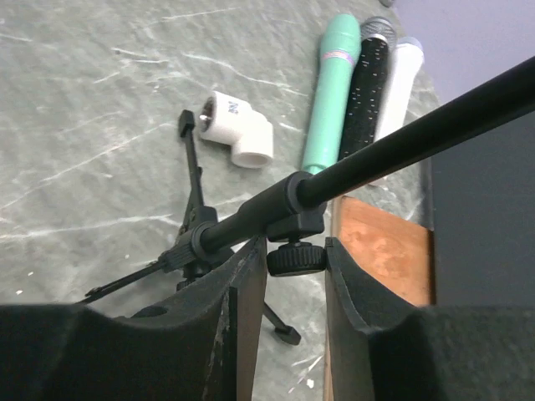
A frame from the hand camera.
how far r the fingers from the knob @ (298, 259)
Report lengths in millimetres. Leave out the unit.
18
